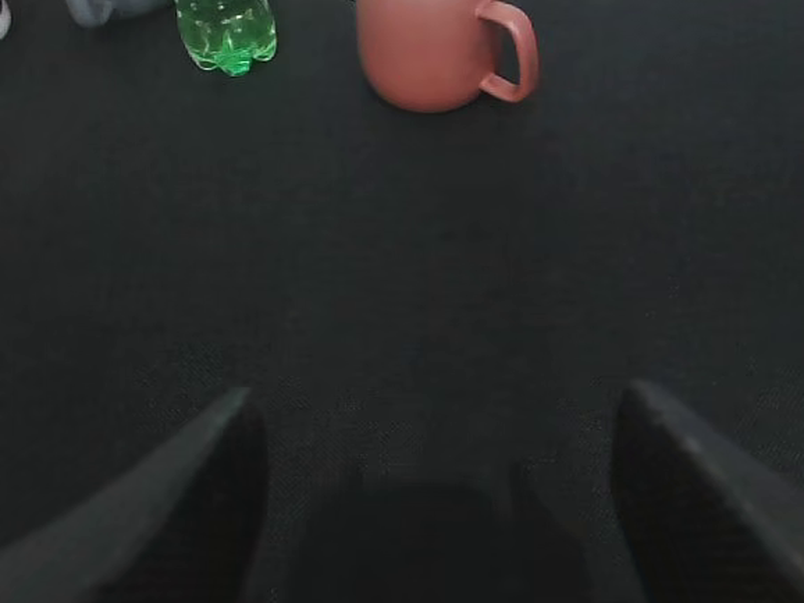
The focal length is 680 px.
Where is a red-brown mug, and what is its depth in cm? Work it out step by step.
Position in the image: (433, 48)
Edges: (358, 49), (537, 49)
Size in pixels = 537 - 358 = 179 px
Actual size ≈ 9.1 cm
Distance = focal length · actual size / size in pixels = 680 · 9.1 / 179 = 34.6 cm
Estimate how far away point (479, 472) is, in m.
0.241
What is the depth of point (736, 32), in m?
0.371
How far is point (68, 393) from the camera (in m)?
0.267
